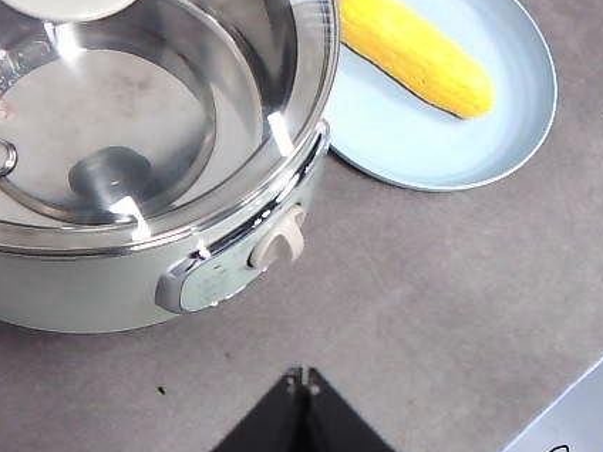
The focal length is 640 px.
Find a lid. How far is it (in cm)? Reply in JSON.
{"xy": [9, 130], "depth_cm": 36.1}
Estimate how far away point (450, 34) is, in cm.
47.8
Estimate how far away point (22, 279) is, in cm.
26.6
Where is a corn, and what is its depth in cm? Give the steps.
Position in the image: (381, 27)
Edges: (394, 78), (433, 27)
Span in pixels = √((433 − 394)² + (78 − 27)²) = 64 px
Physical span ≈ 4.4 cm
Depth = focal length × physical span ÷ span in pixels = 640 × 4.4 ÷ 64 = 44.0 cm
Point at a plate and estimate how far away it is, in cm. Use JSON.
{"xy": [403, 141], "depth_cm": 44.2}
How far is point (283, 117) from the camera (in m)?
0.295
